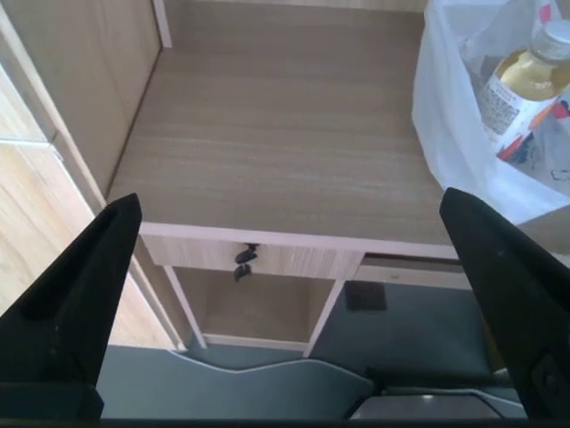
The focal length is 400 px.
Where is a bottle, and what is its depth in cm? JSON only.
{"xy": [533, 75], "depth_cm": 38.7}
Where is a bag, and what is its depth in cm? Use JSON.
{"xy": [475, 30], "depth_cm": 57.7}
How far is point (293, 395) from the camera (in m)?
1.027
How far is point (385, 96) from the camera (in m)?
0.578
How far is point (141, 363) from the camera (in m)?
1.065
